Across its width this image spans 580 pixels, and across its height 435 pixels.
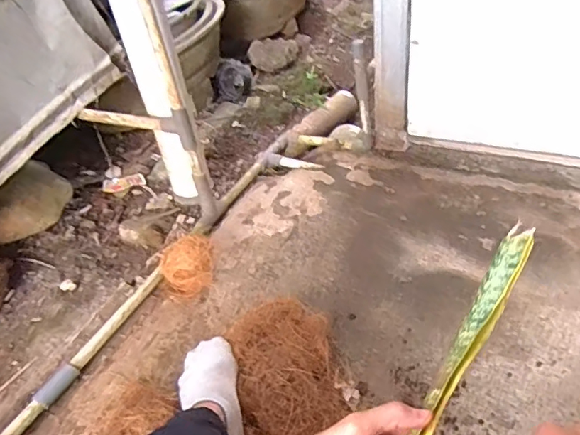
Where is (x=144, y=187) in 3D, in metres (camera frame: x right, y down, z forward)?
(-0.360, -0.073, 1.309)

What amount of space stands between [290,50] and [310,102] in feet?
1.049

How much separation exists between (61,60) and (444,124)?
2.751 feet

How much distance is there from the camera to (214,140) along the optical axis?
1.437 metres

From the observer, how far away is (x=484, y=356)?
2.537ft

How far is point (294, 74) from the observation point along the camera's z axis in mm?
1744

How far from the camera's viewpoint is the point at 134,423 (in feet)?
2.421

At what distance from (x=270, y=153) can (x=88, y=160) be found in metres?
0.452

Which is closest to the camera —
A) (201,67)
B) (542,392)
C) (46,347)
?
(542,392)

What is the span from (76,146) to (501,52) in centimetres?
101.5

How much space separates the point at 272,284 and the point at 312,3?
1.621m

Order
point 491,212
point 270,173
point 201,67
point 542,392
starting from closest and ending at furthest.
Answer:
point 542,392 < point 491,212 < point 270,173 < point 201,67

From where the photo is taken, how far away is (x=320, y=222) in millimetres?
1096

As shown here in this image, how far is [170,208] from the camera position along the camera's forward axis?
3.962 feet

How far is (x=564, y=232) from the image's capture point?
976 mm

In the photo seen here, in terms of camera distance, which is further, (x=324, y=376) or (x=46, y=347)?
(x=46, y=347)

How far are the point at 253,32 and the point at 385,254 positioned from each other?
1180 millimetres

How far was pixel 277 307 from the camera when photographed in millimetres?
857

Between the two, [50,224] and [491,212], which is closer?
[491,212]

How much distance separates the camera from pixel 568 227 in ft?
3.234

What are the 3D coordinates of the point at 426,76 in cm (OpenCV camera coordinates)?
(30.9, -31.8, 113.1)

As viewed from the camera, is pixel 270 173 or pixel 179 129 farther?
pixel 270 173

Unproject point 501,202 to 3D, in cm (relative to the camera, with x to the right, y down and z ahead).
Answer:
(46.8, -3.3, 107.1)
